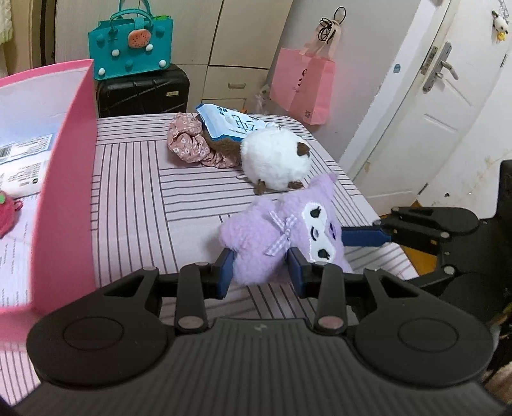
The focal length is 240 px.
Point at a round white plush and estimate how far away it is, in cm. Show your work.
Position in the image: (271, 159)
Edges: (241, 161), (309, 155)
Size in pixels = sqrt((309 - 241)^2 + (161 - 155)^2) = 68 px
True size: about 7.9 cm
Depth = focal length * true size / size in pixels = 240 * 7.9 / 68 = 27.9 cm
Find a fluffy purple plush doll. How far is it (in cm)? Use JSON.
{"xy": [301, 220], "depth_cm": 17.1}
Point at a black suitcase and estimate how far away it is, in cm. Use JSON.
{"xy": [157, 91], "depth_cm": 74.5}
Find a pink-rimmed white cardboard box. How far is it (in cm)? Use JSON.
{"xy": [63, 236], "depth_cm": 10.7}
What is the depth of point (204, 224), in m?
0.236
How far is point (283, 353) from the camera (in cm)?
4.8
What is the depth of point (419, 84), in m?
0.630
